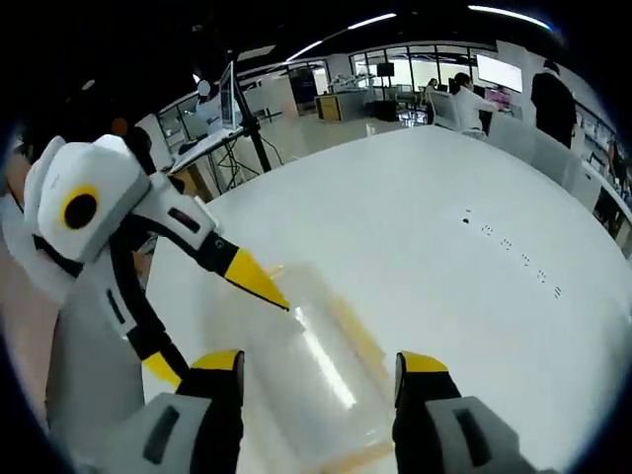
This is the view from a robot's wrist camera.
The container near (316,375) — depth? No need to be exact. 184 millimetres
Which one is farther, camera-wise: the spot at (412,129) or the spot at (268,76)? The spot at (268,76)
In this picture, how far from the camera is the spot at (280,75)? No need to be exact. 4071 millimetres
